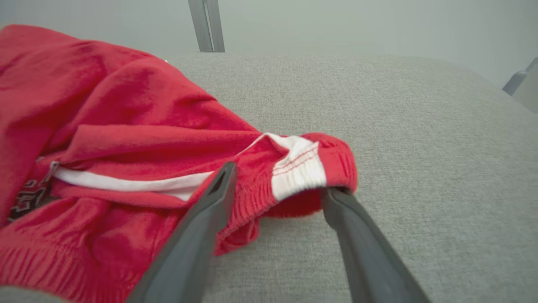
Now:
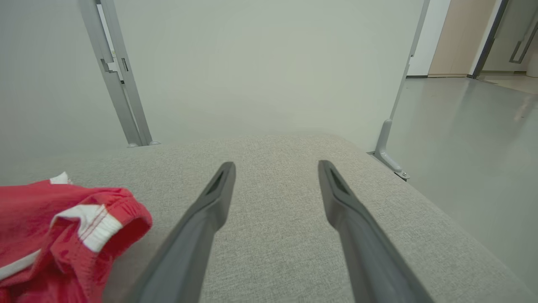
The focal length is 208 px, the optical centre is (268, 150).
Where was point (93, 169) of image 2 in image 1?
[175, 66]
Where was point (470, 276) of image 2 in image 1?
out of view
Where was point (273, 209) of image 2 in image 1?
[419, 157]
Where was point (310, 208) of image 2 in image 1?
[477, 167]
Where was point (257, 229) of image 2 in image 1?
[400, 180]
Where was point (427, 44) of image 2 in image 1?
out of view
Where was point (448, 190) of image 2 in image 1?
out of view
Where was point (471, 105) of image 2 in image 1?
out of view
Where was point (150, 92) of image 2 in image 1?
out of view
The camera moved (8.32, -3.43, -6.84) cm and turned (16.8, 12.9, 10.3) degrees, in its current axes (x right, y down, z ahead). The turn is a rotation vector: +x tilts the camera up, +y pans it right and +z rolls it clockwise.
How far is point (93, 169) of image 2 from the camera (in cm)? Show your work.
Same point in image 1: (175, 66)
Lens distortion: small
With the camera's turn undone = (175, 66) rotated by (-16.8, -12.9, -10.3) degrees = (110, 147)
Shift in y = 147 - 169 = -22 px
Pixels from centre = 147 - 150 = -3 px
Depth = (focal length * move down - pixels from centre * move ahead) / shift = (208 * (-3.43) - (-3) * (-6.84)) / (-22) = (-713.44 - 20.52) / (-22) = -733.96 / (-22) = 33.4 cm
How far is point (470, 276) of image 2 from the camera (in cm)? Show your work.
Same point in image 1: out of view, so can't triangulate
Estimated depth ≈ 18.9 cm
